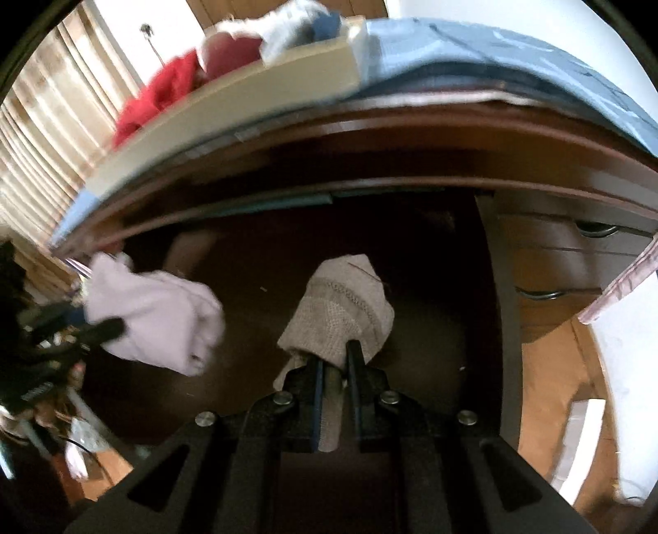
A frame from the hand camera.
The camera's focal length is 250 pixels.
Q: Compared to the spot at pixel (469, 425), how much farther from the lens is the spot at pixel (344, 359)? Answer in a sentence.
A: The camera's distance to the spot at pixel (344, 359) is greater than its distance to the spot at pixel (469, 425) by 2.0 inches.
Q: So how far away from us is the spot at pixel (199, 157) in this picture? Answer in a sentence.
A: The distance from the camera to the spot at pixel (199, 157) is 4.8 inches.
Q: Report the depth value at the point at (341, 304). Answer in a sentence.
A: In camera coordinates, the point at (341, 304) has a depth of 4.7 inches.
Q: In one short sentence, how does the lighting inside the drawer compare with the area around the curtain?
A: The inside of the drawer is dark and shadowed, while the curtain area is much brighter.
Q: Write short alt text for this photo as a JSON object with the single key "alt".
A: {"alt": "A black gripper holds a folded beige-grey cloth over an open dark wooden drawer, with a pale pink cloth to the left."}
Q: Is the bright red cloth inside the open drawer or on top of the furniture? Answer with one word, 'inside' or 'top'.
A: top
